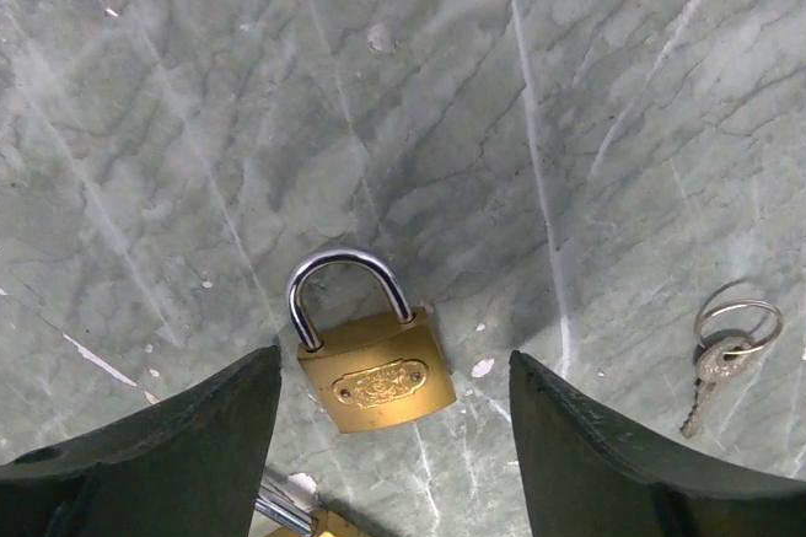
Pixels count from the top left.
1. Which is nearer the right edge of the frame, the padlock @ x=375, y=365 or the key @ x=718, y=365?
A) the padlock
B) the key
B)
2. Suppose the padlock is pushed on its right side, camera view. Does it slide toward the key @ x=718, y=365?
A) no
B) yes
A)
